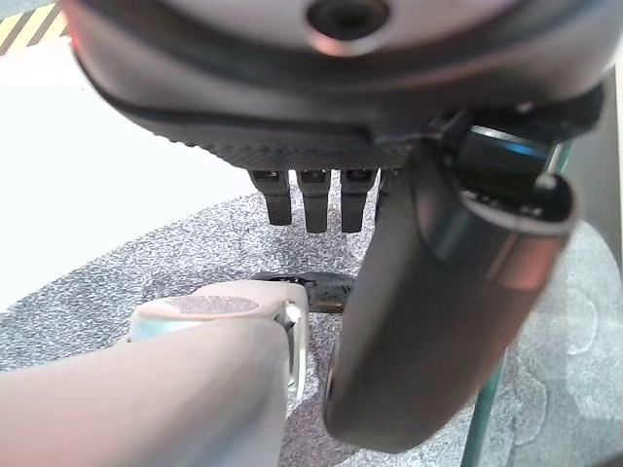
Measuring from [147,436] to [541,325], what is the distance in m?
0.63

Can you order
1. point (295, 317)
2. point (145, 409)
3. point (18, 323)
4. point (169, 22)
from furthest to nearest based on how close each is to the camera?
1. point (18, 323)
2. point (295, 317)
3. point (145, 409)
4. point (169, 22)

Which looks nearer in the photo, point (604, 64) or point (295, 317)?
point (604, 64)

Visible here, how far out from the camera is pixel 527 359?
509mm

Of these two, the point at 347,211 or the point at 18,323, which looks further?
the point at 18,323

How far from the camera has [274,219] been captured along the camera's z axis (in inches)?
7.22

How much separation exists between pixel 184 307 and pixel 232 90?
150 millimetres

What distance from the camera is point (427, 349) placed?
65 mm

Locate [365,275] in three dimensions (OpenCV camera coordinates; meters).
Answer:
(0.010, 0.008, 0.077)

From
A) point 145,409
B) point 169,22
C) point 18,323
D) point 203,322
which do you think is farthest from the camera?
point 18,323

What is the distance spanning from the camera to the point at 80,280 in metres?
0.45

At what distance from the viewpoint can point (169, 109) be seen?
0.197 ft

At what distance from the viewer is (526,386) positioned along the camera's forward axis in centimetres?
50.1

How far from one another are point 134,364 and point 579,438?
0.69 m

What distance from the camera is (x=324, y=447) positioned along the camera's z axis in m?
0.45

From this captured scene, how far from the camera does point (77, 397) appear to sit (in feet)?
0.25

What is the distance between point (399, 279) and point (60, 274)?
0.57 m

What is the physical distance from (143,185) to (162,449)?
503 mm

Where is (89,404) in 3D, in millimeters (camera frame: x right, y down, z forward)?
(-61, 41, 75)

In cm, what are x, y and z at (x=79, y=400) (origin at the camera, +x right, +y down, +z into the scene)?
(-6.4, 4.0, 7.5)

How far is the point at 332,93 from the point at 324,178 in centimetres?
8.6

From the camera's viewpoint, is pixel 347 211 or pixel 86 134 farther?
pixel 86 134

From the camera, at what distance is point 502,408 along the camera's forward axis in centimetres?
49.4
